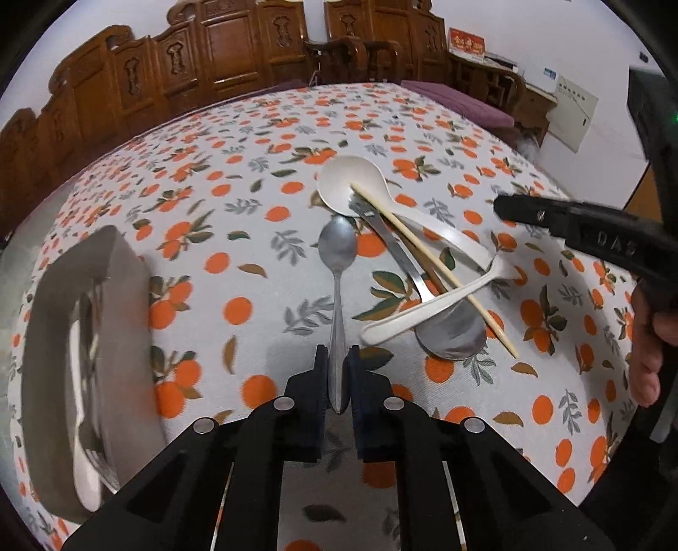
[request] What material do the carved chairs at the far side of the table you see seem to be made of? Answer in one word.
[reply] Wood
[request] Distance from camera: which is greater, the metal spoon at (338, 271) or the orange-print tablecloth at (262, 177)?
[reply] The orange-print tablecloth.
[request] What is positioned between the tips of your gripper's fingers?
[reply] The handle of a metal spoon is between the fingertips.
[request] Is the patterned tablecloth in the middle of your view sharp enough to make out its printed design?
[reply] Yes, the printed oranges and leaves can be made out clearly.
